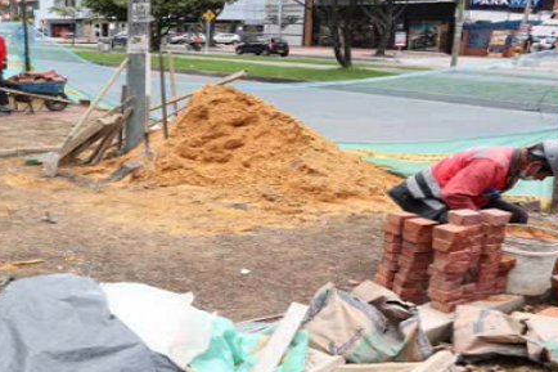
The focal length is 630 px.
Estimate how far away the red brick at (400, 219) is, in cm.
423.6
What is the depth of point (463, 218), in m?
3.918
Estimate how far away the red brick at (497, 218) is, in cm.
398.0
